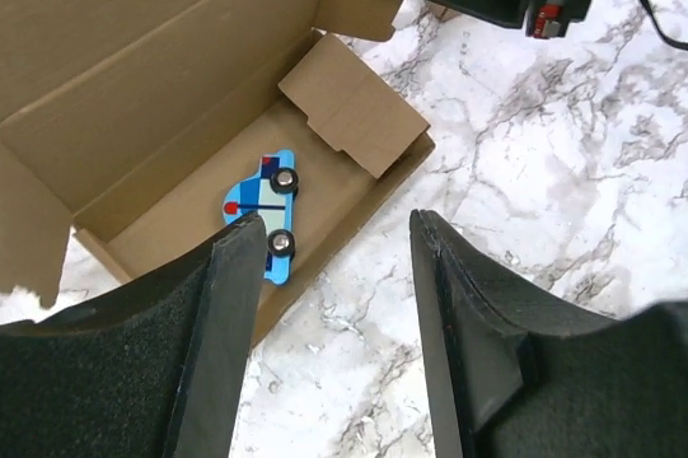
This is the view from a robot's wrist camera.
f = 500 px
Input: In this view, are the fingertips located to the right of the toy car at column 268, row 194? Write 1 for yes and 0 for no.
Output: 1
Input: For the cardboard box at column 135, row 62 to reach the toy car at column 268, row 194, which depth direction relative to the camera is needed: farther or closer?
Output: farther
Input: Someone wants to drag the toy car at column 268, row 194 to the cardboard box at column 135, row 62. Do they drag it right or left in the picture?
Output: left
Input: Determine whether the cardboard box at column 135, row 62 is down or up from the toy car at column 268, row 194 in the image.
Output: up
